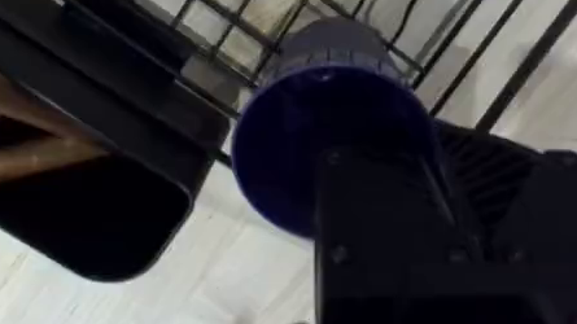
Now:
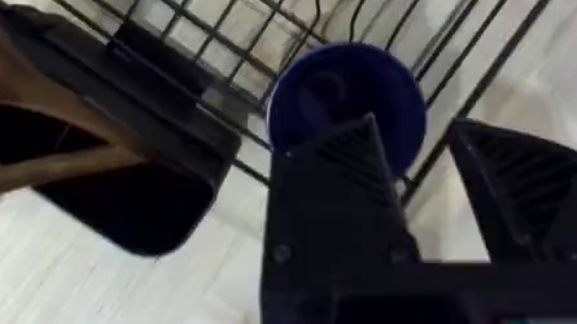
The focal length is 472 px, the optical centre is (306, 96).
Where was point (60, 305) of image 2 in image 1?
[27, 305]
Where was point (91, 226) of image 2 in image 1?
[33, 244]
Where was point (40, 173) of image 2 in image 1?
out of view
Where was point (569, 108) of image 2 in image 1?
out of view
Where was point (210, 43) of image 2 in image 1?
[192, 4]
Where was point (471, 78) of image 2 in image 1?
[504, 47]
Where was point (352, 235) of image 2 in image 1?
on the gripper
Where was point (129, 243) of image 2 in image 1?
[83, 264]
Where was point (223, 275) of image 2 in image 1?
[213, 272]
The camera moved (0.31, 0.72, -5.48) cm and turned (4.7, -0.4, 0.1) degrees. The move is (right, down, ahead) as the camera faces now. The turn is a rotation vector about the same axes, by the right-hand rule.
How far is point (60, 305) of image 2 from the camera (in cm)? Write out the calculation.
In image 1: (27, 305)
Lens distortion: small
Corrected for the turn = (27, 305) rotated by (-4.7, 0.4, -0.1) degrees = (20, 353)
Disparity in y = 353 - 305 = 48 px
Pixels from centre = 353 - 96 = 257 px
Depth = (focal length × move down - pixels from centre × move ahead) / disparity = (472 × 0.72 - 257 × (-5.48)) / 48 = (339.84 - (-1408.36)) / 48 = 1748.2 / 48 = 36.4 cm
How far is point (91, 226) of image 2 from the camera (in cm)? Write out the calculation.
In image 1: (33, 244)
Lens distortion: small
Corrected for the turn = (33, 244) rotated by (-4.7, 0.4, -0.1) degrees = (30, 288)
Disparity in y = 288 - 226 = 62 px
Pixels from centre = 288 - 96 = 192 px
Depth = (focal length × move down - pixels from centre × move ahead) / disparity = (472 × 0.72 - 192 × (-5.48)) / 62 = (339.84 - (-1052.16)) / 62 = 1392 / 62 = 22.5 cm
